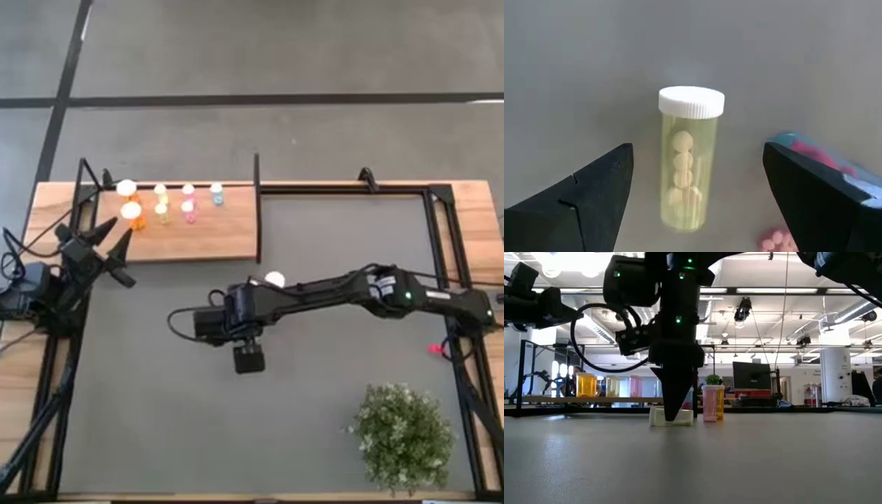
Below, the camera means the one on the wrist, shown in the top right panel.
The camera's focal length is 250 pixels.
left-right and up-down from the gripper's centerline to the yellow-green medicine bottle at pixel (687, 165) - 0.3 in left / 0.1 in down
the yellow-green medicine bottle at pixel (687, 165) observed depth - 4.2 in
